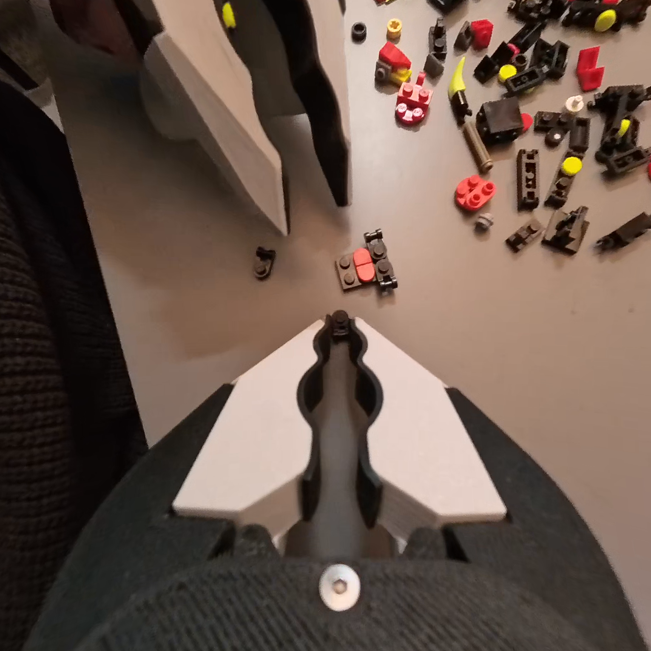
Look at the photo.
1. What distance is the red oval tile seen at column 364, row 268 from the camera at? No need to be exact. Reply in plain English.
The z-distance from the camera to the red oval tile seen at column 364, row 268 is 16 centimetres.
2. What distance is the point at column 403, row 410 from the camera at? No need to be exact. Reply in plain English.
The z-distance from the camera to the point at column 403, row 410 is 8 centimetres.
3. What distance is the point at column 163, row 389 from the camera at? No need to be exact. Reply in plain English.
The z-distance from the camera to the point at column 163, row 389 is 16 centimetres.
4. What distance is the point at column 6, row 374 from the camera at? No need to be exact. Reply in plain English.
The z-distance from the camera to the point at column 6, row 374 is 13 centimetres.
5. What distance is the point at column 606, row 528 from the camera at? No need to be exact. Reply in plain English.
The z-distance from the camera to the point at column 606, row 528 is 13 centimetres.
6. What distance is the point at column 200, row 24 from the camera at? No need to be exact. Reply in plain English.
The z-distance from the camera to the point at column 200, row 24 is 10 centimetres.
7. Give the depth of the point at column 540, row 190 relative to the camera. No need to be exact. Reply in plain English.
In this image, the depth of the point at column 540, row 190 is roughly 17 centimetres.
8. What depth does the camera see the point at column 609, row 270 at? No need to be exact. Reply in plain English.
In this image, the depth of the point at column 609, row 270 is roughly 15 centimetres.
